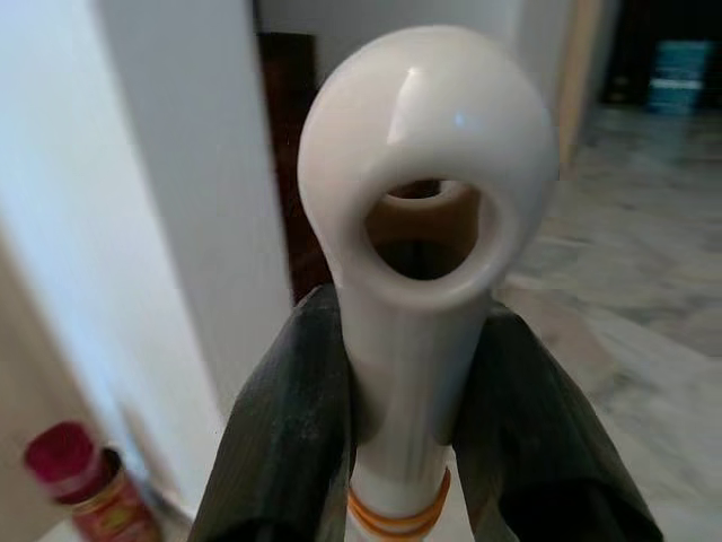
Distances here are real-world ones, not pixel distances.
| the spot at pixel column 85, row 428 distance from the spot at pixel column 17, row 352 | 186 mm |
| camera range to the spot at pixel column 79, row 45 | 347 mm |
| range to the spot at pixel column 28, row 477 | 893 mm |
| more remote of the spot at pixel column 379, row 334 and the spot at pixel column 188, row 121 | the spot at pixel column 188, row 121 |
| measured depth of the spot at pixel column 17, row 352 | 825 mm |
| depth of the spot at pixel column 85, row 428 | 876 mm |
